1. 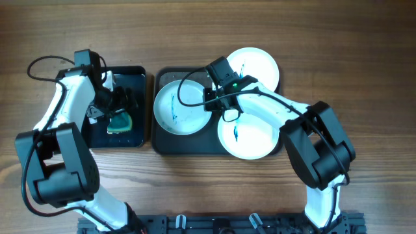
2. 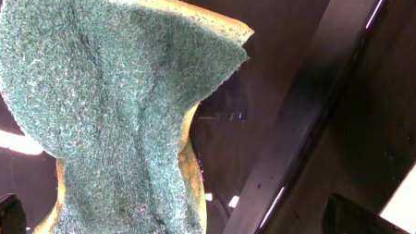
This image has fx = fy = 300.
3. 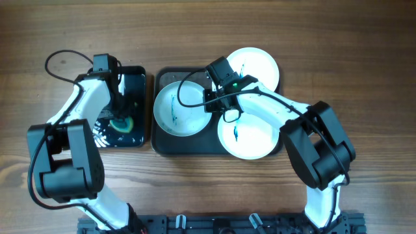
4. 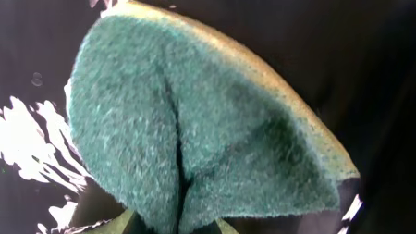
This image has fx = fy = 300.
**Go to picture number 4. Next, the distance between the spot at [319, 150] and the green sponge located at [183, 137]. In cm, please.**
3.9 centimetres

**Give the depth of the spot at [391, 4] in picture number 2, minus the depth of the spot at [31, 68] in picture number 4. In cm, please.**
2.8 centimetres

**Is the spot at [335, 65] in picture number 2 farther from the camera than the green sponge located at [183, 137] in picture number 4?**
Yep

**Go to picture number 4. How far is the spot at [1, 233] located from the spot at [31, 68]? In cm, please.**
7.3 centimetres

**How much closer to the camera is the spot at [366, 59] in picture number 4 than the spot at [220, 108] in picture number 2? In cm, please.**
3.6 centimetres

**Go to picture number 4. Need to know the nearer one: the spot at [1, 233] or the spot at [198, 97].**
The spot at [198, 97]

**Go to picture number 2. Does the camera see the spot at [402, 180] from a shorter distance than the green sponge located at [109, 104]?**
Nope

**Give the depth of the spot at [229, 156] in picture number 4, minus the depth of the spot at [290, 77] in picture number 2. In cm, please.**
-4.4 centimetres

